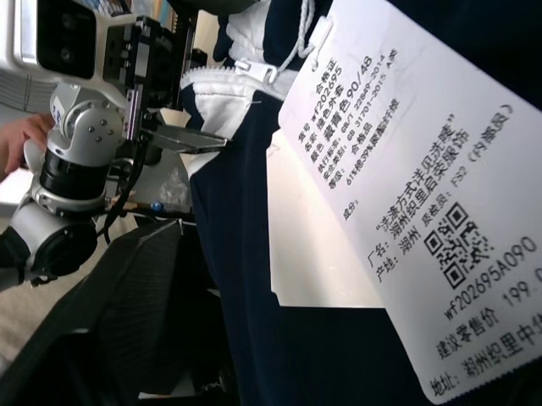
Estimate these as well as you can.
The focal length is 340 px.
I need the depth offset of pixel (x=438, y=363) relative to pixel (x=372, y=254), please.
-2.2 cm

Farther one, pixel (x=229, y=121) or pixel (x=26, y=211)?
Pixel (x=26, y=211)

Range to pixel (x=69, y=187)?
30.8 cm

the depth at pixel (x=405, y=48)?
9.4 cm

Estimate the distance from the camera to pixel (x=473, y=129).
7.7 cm

